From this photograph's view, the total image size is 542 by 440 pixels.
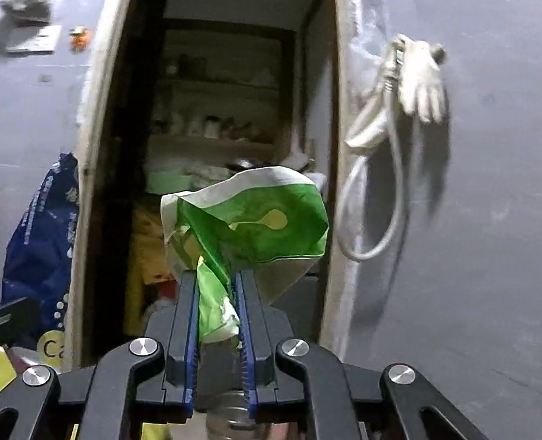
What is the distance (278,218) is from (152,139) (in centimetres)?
205.3

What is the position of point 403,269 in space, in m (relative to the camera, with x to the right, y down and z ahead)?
(0.334, 0.125, 0.821)

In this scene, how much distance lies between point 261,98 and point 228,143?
0.37 meters

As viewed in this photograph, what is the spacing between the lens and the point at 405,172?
2.775 ft

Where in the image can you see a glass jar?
[235, 426]

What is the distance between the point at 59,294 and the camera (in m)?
0.17

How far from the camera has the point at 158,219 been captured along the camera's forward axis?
1.73m

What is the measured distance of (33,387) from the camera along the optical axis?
0.185 ft

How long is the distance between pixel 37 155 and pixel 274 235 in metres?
0.86

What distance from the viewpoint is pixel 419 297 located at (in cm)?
73.6

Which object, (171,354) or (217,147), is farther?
(217,147)

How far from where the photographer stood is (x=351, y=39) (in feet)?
3.01

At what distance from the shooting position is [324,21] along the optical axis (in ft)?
5.35

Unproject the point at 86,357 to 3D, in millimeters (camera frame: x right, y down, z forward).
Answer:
(-522, 424, 865)

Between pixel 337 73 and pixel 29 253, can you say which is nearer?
pixel 29 253

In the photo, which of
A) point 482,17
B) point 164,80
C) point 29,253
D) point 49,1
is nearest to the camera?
point 29,253

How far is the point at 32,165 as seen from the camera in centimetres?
73.6

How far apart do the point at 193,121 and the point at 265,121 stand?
0.47 metres
